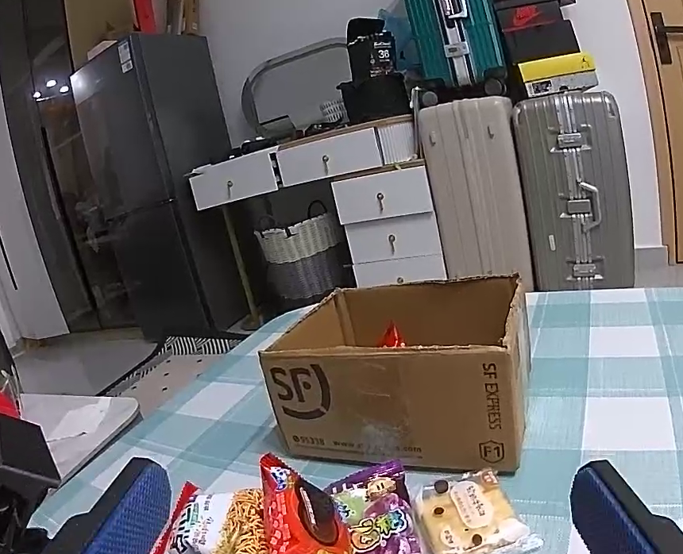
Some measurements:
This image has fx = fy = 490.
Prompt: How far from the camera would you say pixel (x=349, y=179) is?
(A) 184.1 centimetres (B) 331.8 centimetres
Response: (A) 184.1 centimetres

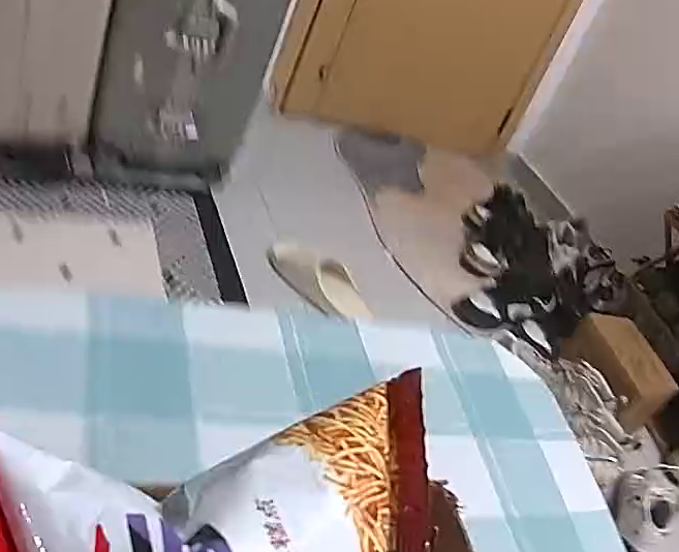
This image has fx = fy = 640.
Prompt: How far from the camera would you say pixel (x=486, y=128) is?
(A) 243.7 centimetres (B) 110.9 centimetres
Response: (A) 243.7 centimetres

